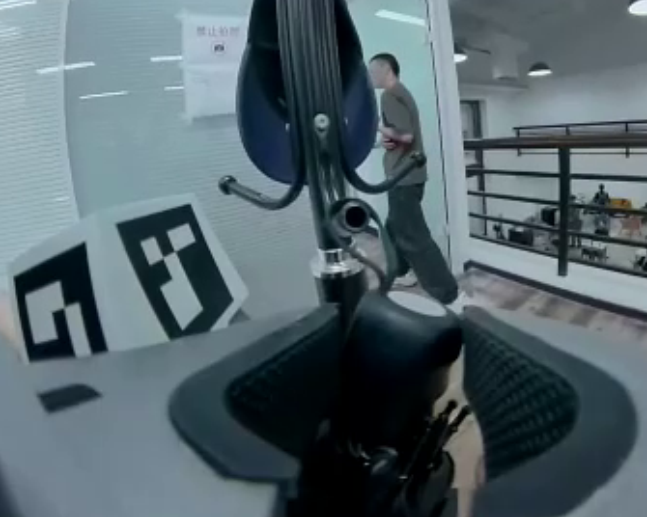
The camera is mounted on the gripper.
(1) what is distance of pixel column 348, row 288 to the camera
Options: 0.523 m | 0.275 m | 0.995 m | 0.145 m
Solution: 0.275 m
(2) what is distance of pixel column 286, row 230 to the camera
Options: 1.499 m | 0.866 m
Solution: 1.499 m
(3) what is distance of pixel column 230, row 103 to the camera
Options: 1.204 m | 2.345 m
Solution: 1.204 m
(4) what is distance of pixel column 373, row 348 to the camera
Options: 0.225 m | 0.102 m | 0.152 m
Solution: 0.102 m
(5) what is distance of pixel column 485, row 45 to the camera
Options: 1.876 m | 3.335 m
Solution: 3.335 m
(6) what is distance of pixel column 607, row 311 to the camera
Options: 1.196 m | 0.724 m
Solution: 1.196 m
